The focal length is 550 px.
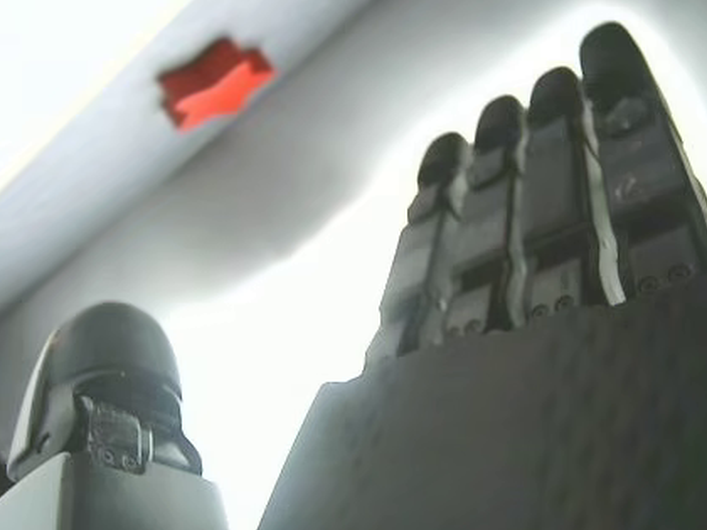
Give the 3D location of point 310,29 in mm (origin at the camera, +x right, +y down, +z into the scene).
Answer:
(-24, -135, 321)

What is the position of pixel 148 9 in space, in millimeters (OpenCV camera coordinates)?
(-73, -93, 211)

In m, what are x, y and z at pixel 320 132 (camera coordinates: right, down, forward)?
(-0.021, -0.088, 0.372)

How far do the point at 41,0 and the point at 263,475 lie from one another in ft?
1.265

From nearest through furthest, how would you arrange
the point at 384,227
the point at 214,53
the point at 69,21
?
the point at 69,21
the point at 214,53
the point at 384,227

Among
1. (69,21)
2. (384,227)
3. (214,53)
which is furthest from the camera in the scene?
(384,227)

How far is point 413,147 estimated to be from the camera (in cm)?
35.2

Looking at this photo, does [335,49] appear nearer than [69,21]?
No

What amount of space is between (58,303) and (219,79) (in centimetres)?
29.2

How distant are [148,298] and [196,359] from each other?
0.192ft

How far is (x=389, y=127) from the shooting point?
0.354 metres

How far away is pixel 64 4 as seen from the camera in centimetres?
18.2

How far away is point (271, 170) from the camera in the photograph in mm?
393

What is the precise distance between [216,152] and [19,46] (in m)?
0.215

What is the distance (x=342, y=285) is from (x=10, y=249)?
202mm

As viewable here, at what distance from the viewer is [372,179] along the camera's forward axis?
369 millimetres

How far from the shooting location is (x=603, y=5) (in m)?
0.294

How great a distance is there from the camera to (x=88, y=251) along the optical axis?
1.511 feet

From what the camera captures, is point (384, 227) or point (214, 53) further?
point (384, 227)

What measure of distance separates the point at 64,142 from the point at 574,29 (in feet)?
0.886

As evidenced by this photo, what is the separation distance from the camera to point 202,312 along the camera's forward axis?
444 millimetres

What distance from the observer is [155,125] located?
0.321 metres
